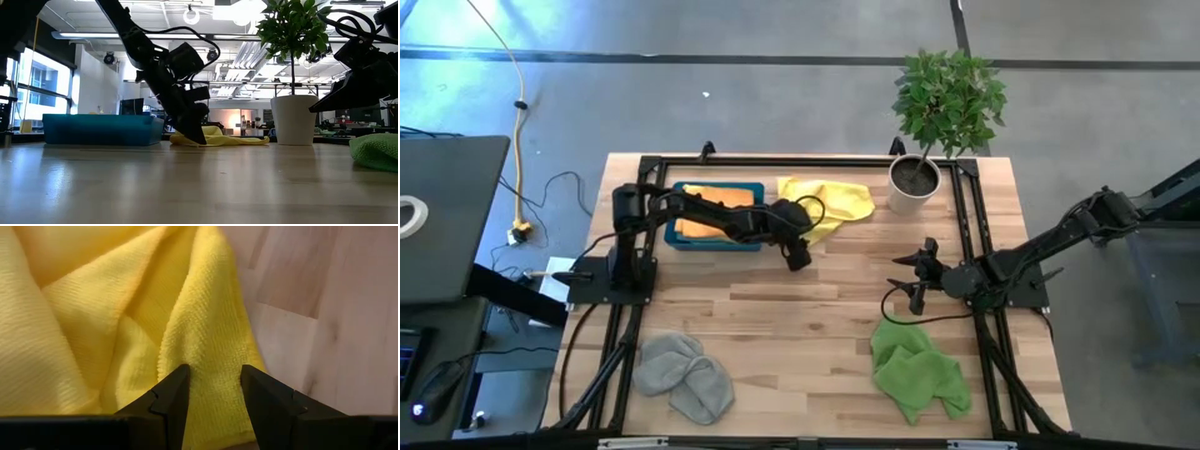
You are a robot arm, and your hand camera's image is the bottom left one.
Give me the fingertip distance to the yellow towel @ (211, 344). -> 19 mm
